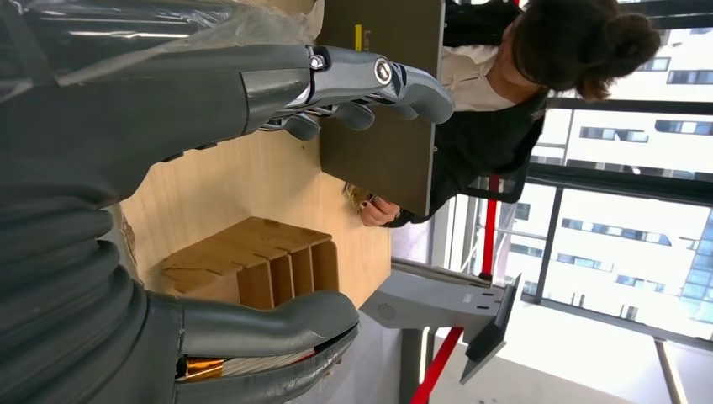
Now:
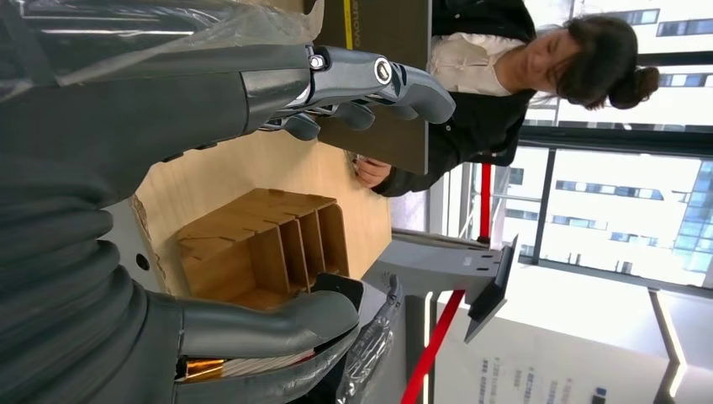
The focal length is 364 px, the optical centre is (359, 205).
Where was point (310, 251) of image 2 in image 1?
[302, 287]
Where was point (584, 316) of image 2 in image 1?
[587, 361]
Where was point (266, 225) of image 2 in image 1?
[256, 259]
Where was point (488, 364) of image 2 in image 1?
[484, 403]
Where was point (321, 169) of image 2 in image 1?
[322, 201]
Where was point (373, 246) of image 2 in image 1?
[371, 276]
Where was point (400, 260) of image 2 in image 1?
[399, 291]
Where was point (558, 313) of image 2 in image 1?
[559, 356]
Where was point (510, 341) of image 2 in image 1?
[508, 382]
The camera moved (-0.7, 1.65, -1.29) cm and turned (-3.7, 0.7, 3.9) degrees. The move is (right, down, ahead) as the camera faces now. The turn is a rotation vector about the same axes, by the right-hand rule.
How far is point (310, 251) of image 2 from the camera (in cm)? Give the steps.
Same point in image 1: (302, 287)
Lens distortion: small
Corrected for the turn = (302, 287) rotated by (3.7, -0.7, -3.9) degrees = (303, 267)
Disparity in y = 267 - 251 = 16 px
Pixels from centre = 267 - 205 = 62 px
Depth = (focal length × move down - pixels from centre × move ahead) / disparity = (364 × 1.65 - 62 × (-1.29)) / 16 = (600.6 - (-79.98)) / 16 = 680.58 / 16 = 42.5 cm
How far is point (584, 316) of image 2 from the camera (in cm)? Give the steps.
Same point in image 1: (587, 361)
Lens distortion: small
Corrected for the turn = (587, 361) rotated by (3.7, -0.7, -3.9) degrees = (585, 318)
Disparity in y = 318 - 316 = 2 px, too small to triangulate
Estimated depth ≈ 226.6 cm
